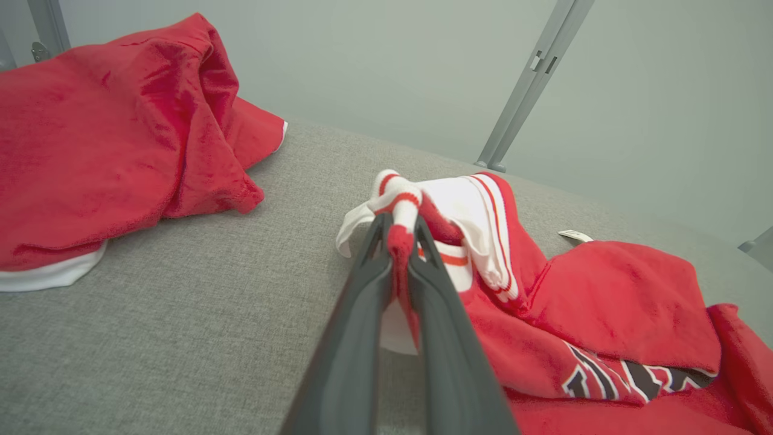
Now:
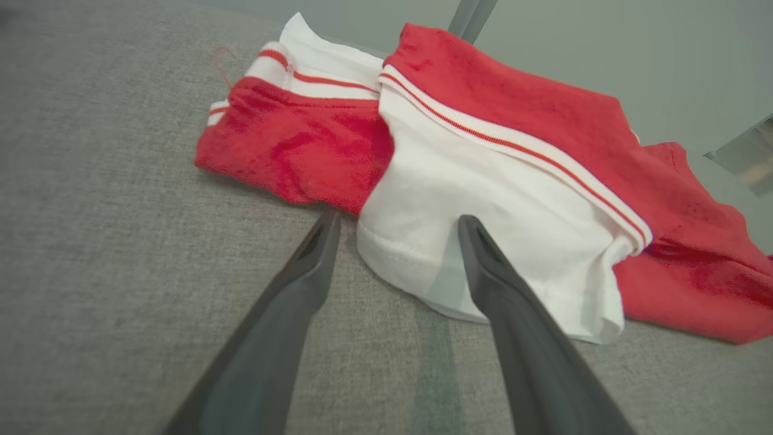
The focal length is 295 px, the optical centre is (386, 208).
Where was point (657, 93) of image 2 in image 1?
[680, 190]
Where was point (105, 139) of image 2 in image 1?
[344, 191]
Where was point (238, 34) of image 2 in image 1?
[380, 149]
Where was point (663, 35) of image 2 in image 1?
[671, 144]
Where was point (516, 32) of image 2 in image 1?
[544, 143]
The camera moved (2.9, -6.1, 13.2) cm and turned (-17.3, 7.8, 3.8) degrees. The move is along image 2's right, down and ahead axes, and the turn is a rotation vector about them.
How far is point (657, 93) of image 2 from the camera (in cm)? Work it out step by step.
Same point in image 1: (680, 190)
Lens distortion: too large to triangulate
Depth by eye ≈ 64.5 cm
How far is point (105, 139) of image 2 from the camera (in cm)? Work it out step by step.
Same point in image 1: (344, 191)
Lens distortion: too large to triangulate
Depth by eye ≈ 10.4 cm
